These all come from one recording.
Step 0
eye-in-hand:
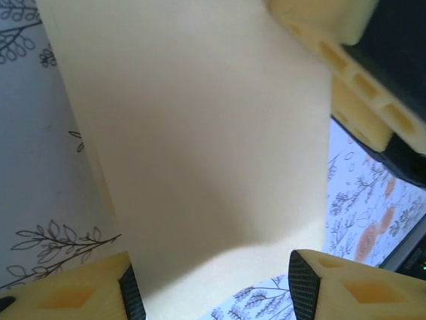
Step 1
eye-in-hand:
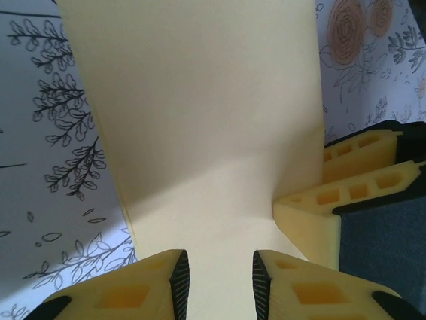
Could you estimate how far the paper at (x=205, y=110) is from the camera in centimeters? 11.5cm
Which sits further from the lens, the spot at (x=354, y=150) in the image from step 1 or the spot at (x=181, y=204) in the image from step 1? the spot at (x=354, y=150) in the image from step 1
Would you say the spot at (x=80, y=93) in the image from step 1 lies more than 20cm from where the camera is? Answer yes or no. no
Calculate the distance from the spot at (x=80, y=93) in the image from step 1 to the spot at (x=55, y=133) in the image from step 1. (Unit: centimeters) 1.4cm
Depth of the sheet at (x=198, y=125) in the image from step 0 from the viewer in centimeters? 9.2cm
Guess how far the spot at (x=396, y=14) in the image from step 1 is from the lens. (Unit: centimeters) 19.3cm
